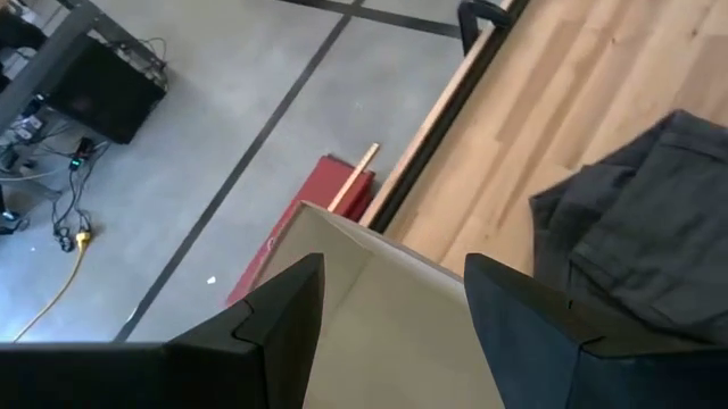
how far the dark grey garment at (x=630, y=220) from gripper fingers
Around 37.8 cm, I'd say.
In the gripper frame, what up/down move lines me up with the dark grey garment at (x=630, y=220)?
The gripper should go 8.7 cm down.
